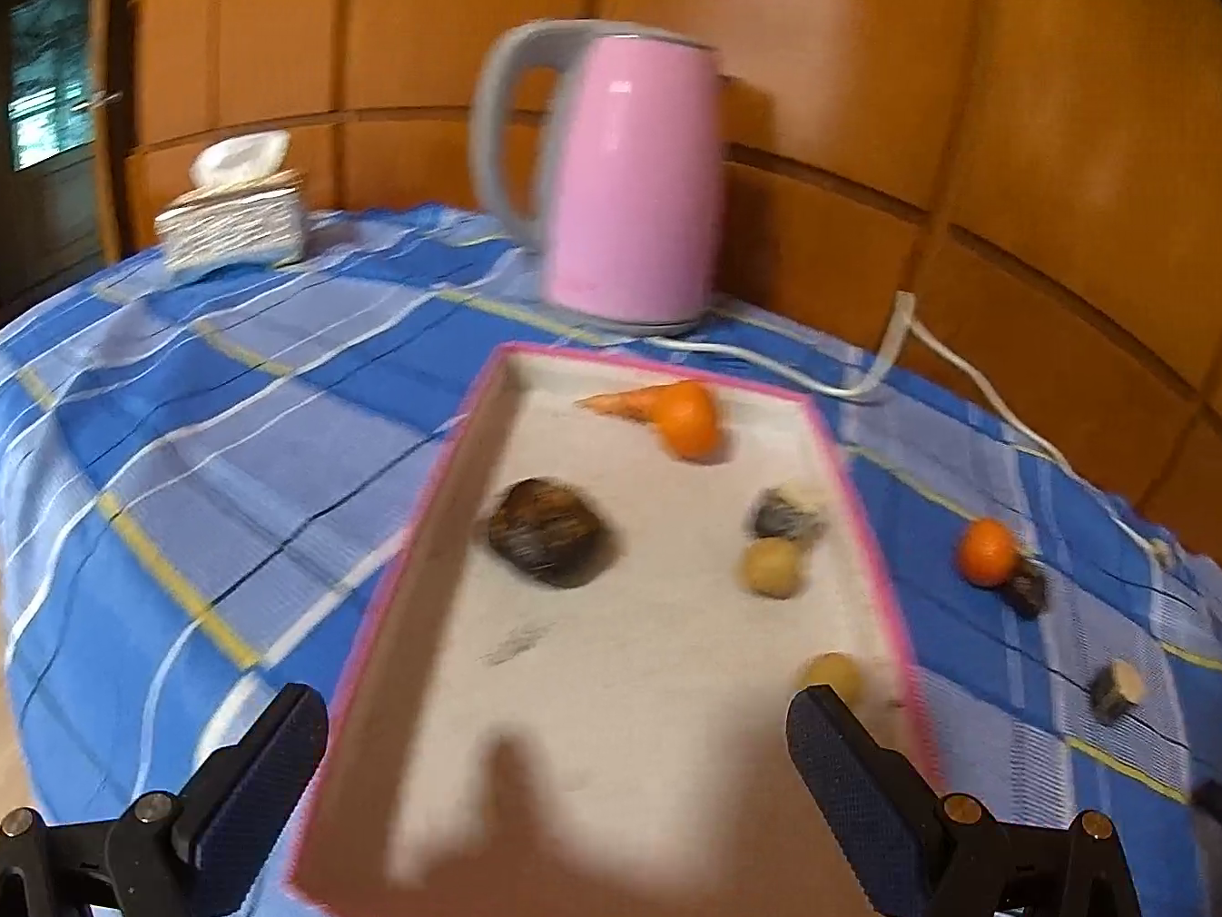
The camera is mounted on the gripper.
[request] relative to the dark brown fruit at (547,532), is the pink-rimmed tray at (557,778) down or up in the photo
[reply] Down
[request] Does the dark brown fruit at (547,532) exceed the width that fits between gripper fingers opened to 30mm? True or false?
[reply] True
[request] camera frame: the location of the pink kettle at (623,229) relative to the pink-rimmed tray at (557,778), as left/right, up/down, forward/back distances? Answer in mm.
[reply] 47mm right, then 289mm up, then 190mm forward
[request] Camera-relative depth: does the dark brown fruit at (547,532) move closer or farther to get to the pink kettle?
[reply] Farther
